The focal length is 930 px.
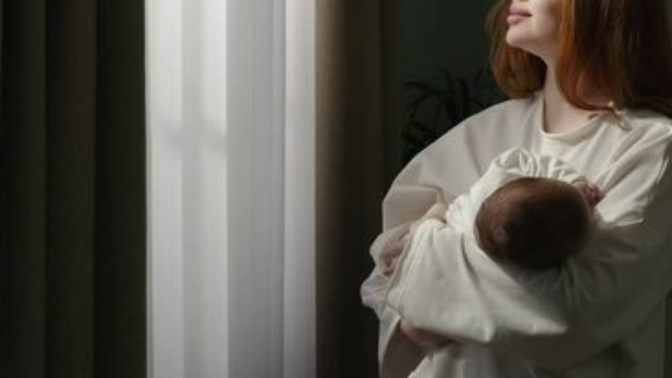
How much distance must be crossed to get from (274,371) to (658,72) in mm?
961

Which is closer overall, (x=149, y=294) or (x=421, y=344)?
(x=421, y=344)

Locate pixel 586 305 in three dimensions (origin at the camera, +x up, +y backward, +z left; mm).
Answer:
(-142, -1130, -305)

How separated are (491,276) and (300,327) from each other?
2.87 feet

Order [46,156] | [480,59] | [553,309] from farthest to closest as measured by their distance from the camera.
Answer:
1. [480,59]
2. [46,156]
3. [553,309]

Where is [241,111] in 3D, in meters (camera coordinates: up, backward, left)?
(0.15, -1.75, 0.18)

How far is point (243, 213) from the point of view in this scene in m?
1.77

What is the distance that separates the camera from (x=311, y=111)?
200 centimetres

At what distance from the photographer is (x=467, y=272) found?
1.18 metres

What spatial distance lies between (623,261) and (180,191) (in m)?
0.81

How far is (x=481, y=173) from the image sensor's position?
55.6 inches

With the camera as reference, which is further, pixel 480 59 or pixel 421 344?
pixel 480 59

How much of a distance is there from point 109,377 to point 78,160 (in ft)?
1.11

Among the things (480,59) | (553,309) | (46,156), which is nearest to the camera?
(553,309)

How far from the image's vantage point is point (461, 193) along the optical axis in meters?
1.40

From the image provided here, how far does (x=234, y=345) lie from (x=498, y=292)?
752 millimetres

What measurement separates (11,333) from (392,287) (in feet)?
1.68

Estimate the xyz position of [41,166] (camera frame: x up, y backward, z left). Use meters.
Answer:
(0.03, -1.28, 0.40)

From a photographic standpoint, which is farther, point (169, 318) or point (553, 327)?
point (169, 318)

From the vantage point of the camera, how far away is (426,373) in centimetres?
130

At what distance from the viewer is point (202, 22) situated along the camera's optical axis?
1.68 m

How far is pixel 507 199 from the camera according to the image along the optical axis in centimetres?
110

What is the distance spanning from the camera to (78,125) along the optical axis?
1338mm
